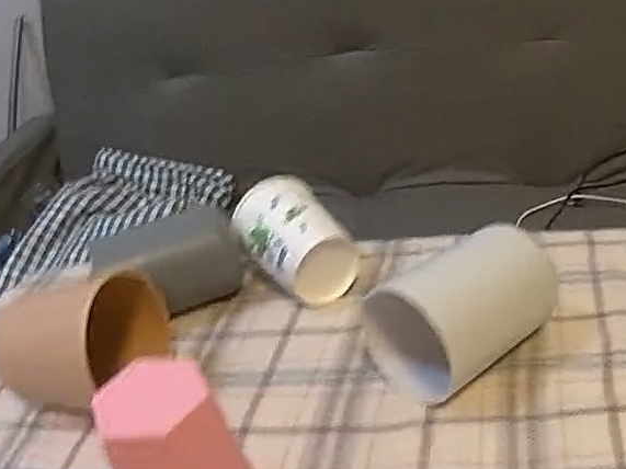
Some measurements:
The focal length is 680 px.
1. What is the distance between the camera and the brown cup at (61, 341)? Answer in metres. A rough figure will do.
0.34m
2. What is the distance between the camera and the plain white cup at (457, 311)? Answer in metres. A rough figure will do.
0.35m
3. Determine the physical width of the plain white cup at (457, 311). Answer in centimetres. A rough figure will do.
7cm
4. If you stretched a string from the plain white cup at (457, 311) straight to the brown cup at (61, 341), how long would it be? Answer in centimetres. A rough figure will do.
22cm
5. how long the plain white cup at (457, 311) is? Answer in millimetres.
118mm
